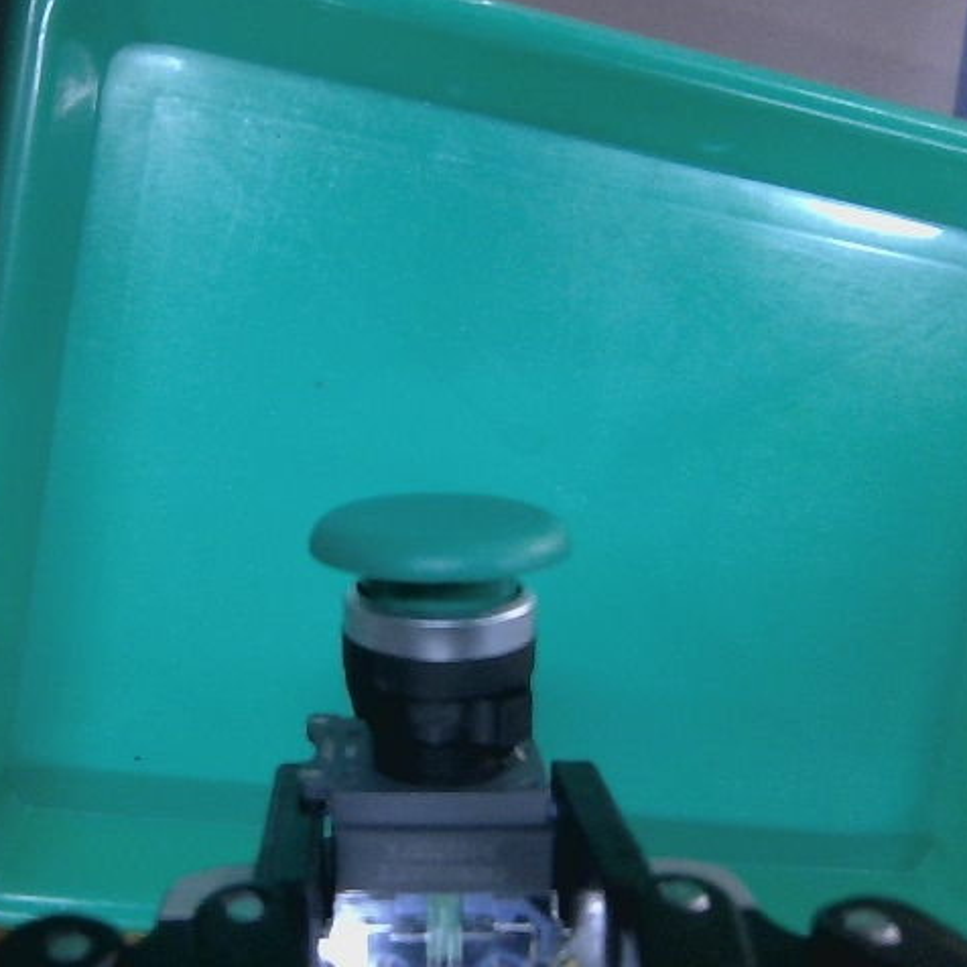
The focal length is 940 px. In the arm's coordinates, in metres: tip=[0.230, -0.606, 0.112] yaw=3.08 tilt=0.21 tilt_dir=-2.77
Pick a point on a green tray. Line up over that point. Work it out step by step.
Green tray: pixel (336, 246)
Spot straight below the gripper: (435, 819)
Offset right in the picture: about 0.003 m
Offset up in the picture: about 0.120 m
Picture right, in the arm's axes = (cos(yaw), sin(yaw)) = (cos(3.08), sin(3.08)) = (-0.998, 0.062)
Picture up, in the arm's axes = (-sin(yaw), cos(yaw)) = (-0.062, -0.998)
Move = offset right * picture right + offset up * picture up = 0.003 * (-0.998, 0.062) + 0.120 * (-0.062, -0.998) = (-0.010, -0.120) m
Goal = tip + move = (0.230, -0.606) + (-0.010, -0.120) = (0.220, -0.726) m
Distance to move = sqrt((-0.010)^2 + (-0.120)^2) = 0.120 m
Lined up before the move (within 0.02 m)? 0.120 >= 0.02, so no
